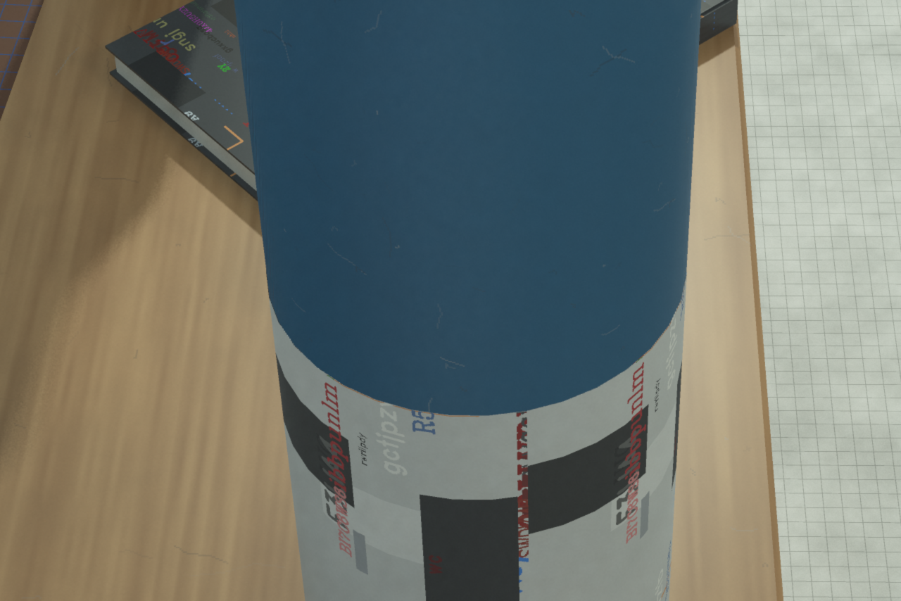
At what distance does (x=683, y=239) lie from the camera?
48.1 centimetres

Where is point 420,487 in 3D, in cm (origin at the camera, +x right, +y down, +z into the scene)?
(-0.6, 3.8, 49.1)

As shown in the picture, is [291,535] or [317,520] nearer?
[317,520]

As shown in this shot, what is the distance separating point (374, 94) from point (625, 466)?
119mm

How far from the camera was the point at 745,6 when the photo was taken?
2.192 meters

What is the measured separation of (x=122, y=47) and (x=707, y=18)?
0.192 m

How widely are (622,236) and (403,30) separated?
0.065m

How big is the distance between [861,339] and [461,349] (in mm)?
1468

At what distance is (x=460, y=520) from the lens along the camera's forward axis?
49.6cm

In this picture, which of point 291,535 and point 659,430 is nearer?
point 659,430

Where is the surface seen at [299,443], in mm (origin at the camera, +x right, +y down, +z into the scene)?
(-32, 31, 514)

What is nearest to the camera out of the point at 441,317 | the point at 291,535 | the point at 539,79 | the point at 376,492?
the point at 539,79

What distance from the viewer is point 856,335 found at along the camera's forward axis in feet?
6.222

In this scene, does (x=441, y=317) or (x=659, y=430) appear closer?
(x=441, y=317)

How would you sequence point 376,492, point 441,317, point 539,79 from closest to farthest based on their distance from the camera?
point 539,79 → point 441,317 → point 376,492

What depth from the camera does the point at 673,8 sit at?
1.418 feet

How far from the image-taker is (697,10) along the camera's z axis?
444 mm

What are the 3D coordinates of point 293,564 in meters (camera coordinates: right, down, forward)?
(-0.042, 0.071, 0.646)

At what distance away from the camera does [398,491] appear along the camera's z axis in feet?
1.623

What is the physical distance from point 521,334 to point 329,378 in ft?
0.151

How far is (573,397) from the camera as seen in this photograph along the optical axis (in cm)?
47.6

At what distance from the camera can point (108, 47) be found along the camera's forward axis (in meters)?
0.785

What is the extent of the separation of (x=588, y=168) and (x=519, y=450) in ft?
0.237
